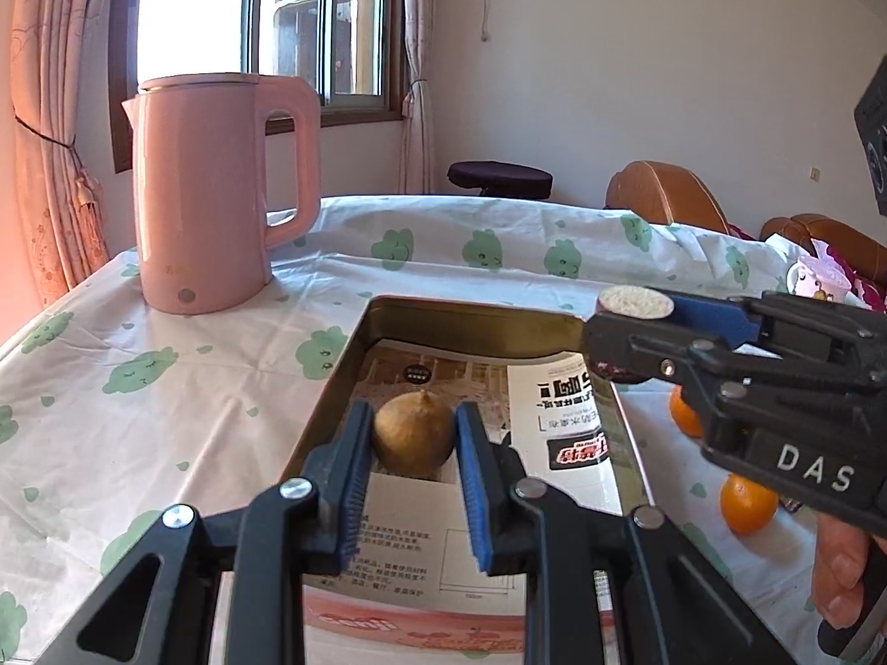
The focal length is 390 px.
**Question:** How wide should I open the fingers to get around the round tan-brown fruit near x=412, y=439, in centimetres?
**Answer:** About 2.3 centimetres.

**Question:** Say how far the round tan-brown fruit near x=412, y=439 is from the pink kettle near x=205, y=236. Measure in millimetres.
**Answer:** That's roughly 289 millimetres.

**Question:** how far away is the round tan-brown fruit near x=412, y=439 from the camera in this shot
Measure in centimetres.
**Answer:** The round tan-brown fruit near x=412, y=439 sits about 10.2 centimetres away.

